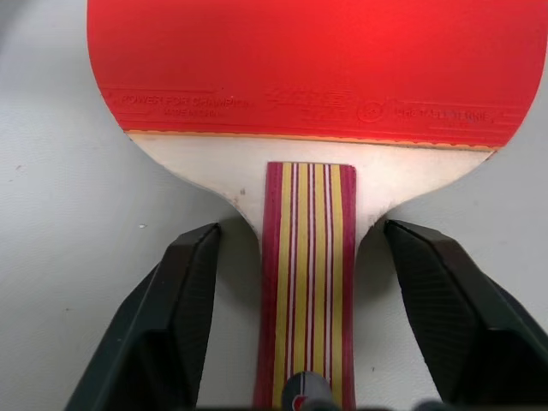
camera depth of the surface at (94, 370): 56 millimeters.
the surface at (91, 211) range from camera: 105 millimeters.
the surface at (493, 83) distance from viewpoint: 94 millimeters.
the surface at (519, 87) camera distance: 94 millimeters.
depth of the surface at (300, 81): 95 millimeters.
